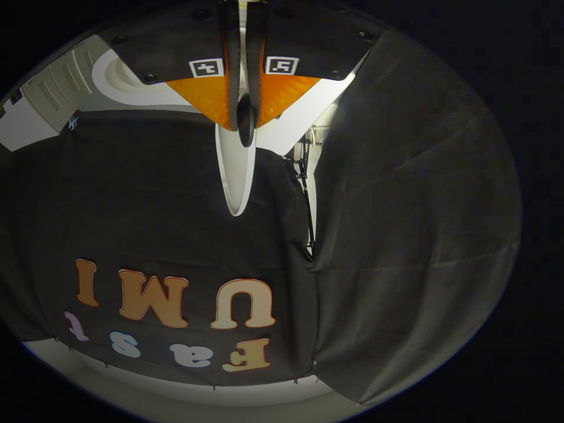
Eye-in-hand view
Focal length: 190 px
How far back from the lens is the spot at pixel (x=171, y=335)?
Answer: The camera is 74.6 cm from the spot at pixel (x=171, y=335).
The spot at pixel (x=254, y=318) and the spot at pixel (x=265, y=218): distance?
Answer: About 71.5 cm apart.
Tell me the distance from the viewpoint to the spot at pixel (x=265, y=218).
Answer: Close to 121.4 cm.
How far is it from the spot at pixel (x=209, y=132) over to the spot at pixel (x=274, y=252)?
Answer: Approximately 106.2 cm.
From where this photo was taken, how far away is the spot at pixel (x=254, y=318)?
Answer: Estimated at 96.9 cm.
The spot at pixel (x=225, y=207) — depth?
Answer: 110.1 cm, roughly.
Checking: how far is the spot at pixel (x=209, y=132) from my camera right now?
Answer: That's 121.4 cm.
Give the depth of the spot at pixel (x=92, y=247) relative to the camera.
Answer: That's 67.8 cm.
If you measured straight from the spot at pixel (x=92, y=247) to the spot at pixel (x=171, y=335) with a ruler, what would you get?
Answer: Close to 75.3 cm.
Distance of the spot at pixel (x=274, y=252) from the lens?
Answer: Somewhere near 116.1 cm.
